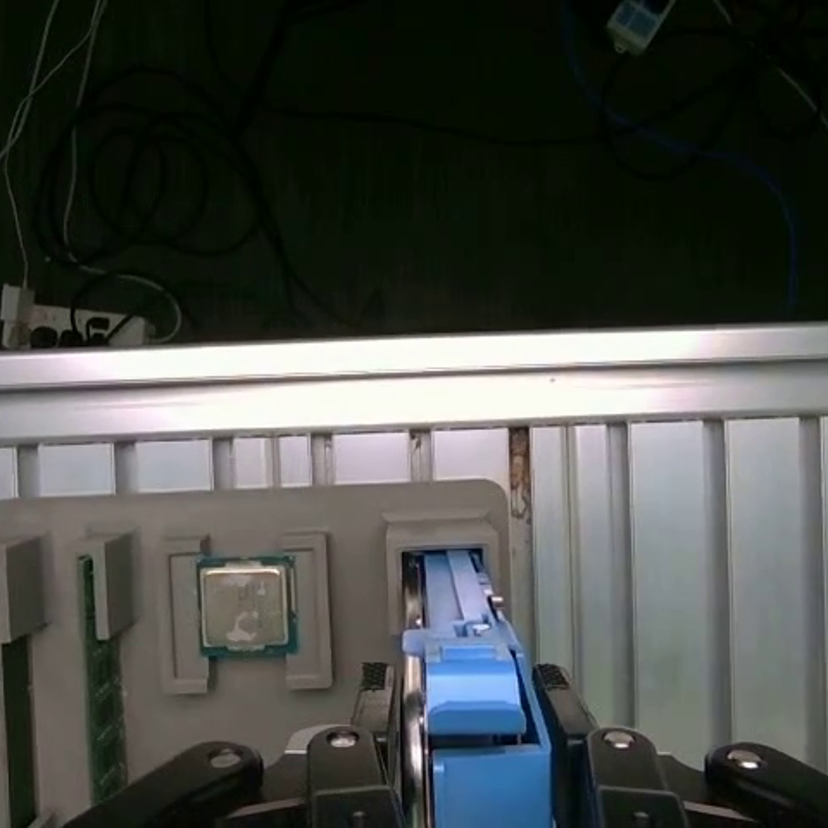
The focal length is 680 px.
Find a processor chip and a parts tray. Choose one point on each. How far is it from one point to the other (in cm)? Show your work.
Processor chip: pixel (245, 604), depth ~ 25.5 cm
Parts tray: pixel (62, 520), depth ~ 26.5 cm
Difference in the image plane ~ 8.0 cm
Depth difference = 26.5 - 25.5 = 1.0 cm
Distance = sqrt(difference in the image plane**2 + depth difference**2) = sqrt(8.0**2 + 1.0**2) = 8.1 cm
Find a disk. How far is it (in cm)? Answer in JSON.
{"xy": [473, 692], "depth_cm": 12.6}
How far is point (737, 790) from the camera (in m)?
0.102
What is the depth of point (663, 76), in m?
1.105
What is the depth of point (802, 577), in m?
0.280
